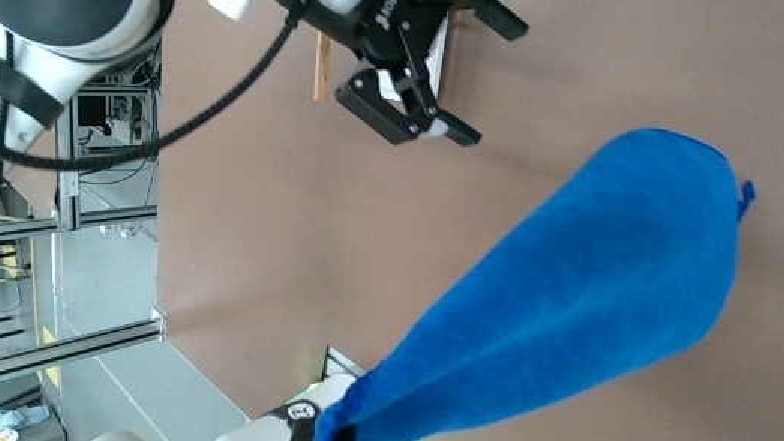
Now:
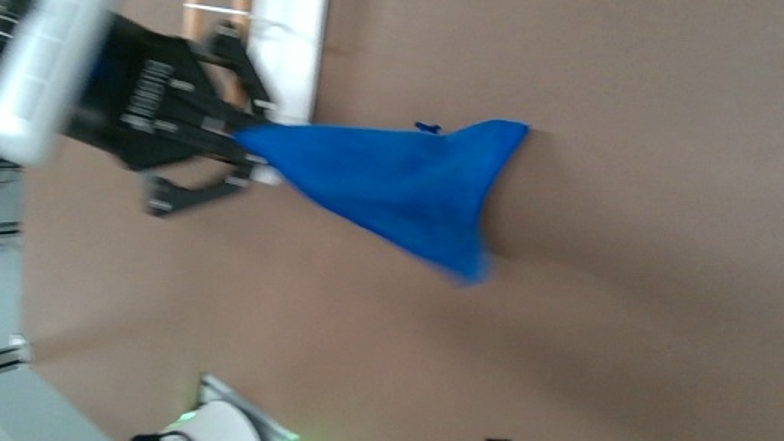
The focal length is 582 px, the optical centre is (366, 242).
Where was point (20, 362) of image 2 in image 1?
[158, 333]
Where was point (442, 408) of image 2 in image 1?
hidden
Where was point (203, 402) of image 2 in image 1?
[328, 374]
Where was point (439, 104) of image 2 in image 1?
[576, 72]
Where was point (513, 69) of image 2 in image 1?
[660, 31]
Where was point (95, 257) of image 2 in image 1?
[225, 235]
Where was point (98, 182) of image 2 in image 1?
[227, 164]
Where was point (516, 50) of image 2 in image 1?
[664, 10]
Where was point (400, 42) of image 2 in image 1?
[534, 11]
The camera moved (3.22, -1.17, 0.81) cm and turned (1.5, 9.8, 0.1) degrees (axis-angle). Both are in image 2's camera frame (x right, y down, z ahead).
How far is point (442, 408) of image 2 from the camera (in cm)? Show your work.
In image 1: hidden, so can't triangulate
Depth by eye ≈ 65.3 cm
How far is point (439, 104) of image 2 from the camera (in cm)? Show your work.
In image 1: (576, 72)
Lens distortion: small
Without the rotation = (576, 72) rotated by (-1.5, -9.8, -0.1) degrees = (468, 95)
Shift in x = 468 - 439 = 29 px
Pixels from centre = 468 - 366 = 102 px
Depth = (focal length × move right - pixels from centre × move ahead) / shift = (582 × 3.22 - 102 × 0.81) / 29 = (1874.04 - 82.62) / 29 = 1791.42 / 29 = 61.8 cm
